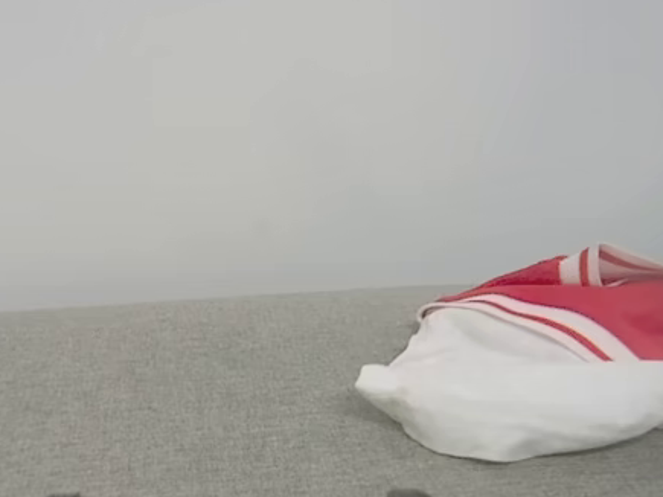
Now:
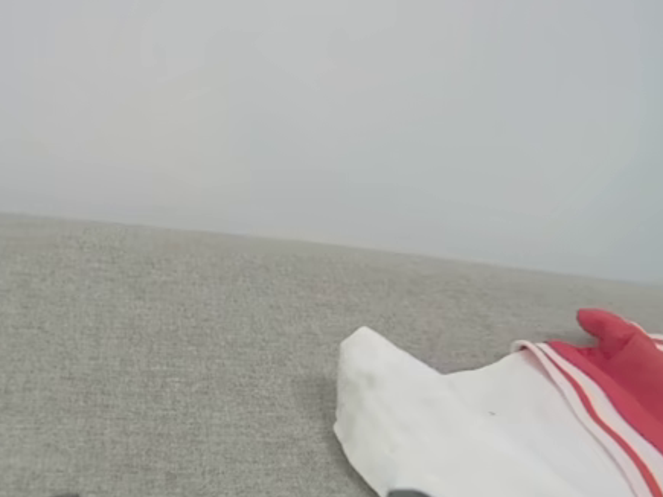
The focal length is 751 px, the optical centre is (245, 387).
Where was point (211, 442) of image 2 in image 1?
[313, 492]
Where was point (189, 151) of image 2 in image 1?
[259, 218]
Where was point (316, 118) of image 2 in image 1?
[373, 168]
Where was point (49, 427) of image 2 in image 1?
[170, 495]
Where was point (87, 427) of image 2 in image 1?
[203, 491]
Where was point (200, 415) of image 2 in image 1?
[300, 468]
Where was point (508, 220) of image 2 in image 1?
[578, 232]
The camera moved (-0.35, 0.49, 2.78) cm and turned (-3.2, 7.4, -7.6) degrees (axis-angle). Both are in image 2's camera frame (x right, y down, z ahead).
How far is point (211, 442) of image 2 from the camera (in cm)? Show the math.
Match in image 1: (313, 492)
Lens distortion: small
With the camera's turn undone = (313, 492) rotated by (3.2, -7.4, 7.6) degrees = (204, 451)
Disparity in y = 451 - 442 = 9 px, too small to triangulate
Depth by eye ≈ 23.1 cm
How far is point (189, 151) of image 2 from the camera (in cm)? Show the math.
Match in image 1: (259, 218)
Lens distortion: small
With the camera's turn undone = (259, 218) rotated by (3.2, -7.4, 7.6) degrees = (187, 170)
Disparity in y = 170 - 151 = 19 px
Pixels from centre = 170 - 387 = -217 px
Depth = (focal length × move down - pixels from centre × move ahead) / disparity = (751 × 0.49 - (-217) × 2.78) / 19 = (367.99 - (-603.26)) / 19 = 971.25 / 19 = 51.1 cm
